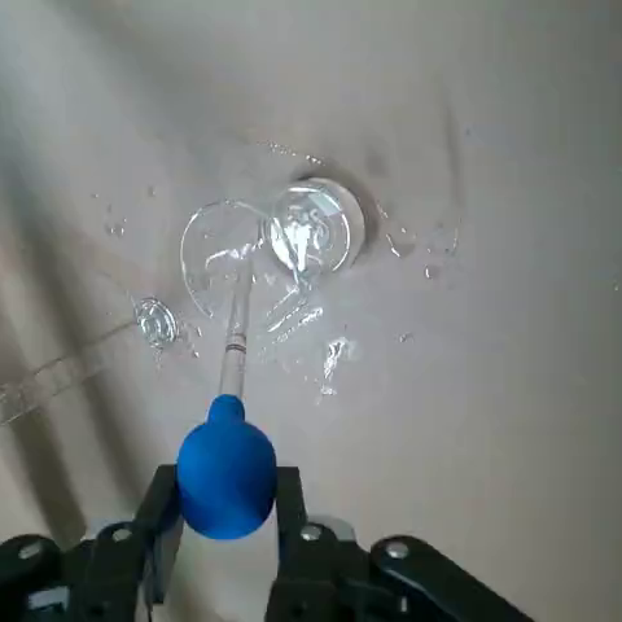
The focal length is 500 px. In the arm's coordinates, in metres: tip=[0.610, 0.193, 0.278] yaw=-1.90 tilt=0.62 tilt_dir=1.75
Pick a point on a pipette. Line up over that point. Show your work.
Pipette: at (230, 428)
Where the gripper would land: (447, 261)
Gap right in the image ≈ 0.000 m
Gap up in the image ≈ 0.023 m, after correcting for the viewing angle (in raw pixels, the point is below the landing spot)
Image right, in the arm's axes = (cos(yaw), sin(yaw)) = (cos(-1.90), sin(-1.90)) = (-0.323, -0.946)
Image up, in the arm's axes = (-sin(yaw), cos(yaw)) = (0.946, -0.323)
Move = gap right × image right + gap up × image up = 0.000 × (-0.323, -0.946) + 0.023 × (0.946, -0.323) = (0.022, -0.007) m
Goal = tip + move = (0.610, 0.193) + (0.022, -0.007) = (0.632, 0.186) m
Distance to move = √(0.022² + (-0.007)²) = 0.023 m
Lined up to begin with (within 0.02 m)? 0.023 ≥ 0.02, so no
